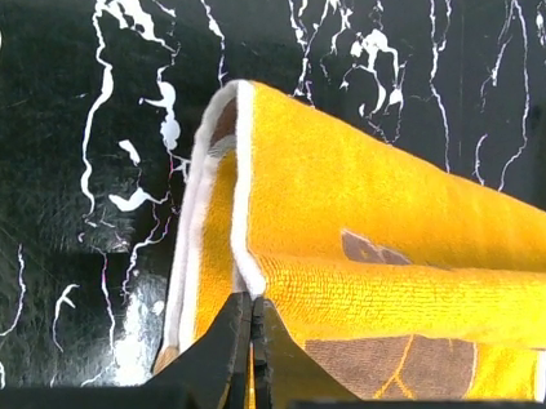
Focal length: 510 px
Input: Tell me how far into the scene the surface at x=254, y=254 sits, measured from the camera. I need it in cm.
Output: 15.8
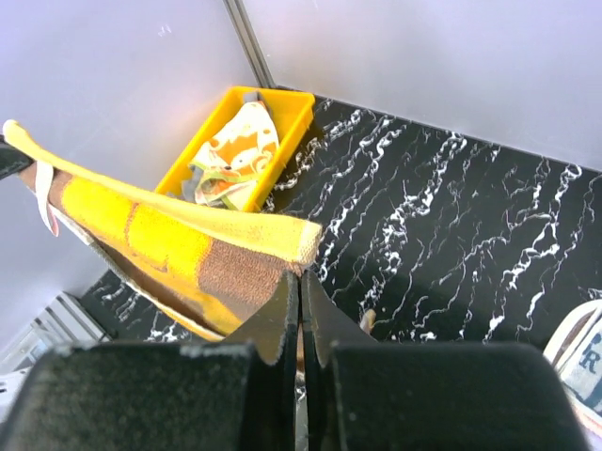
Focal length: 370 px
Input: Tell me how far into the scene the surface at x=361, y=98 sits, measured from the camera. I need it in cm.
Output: 86.5
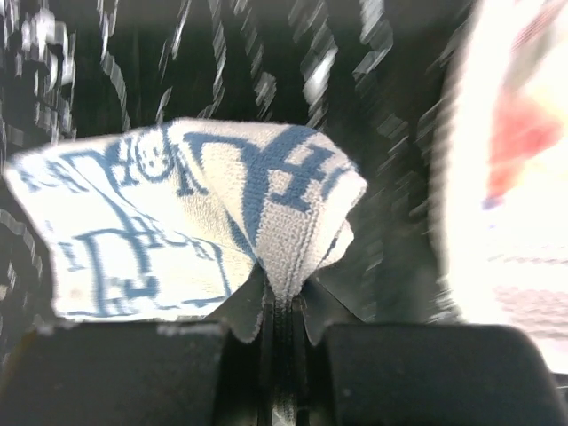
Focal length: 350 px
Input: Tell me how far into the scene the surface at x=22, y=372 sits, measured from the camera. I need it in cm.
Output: 3.1
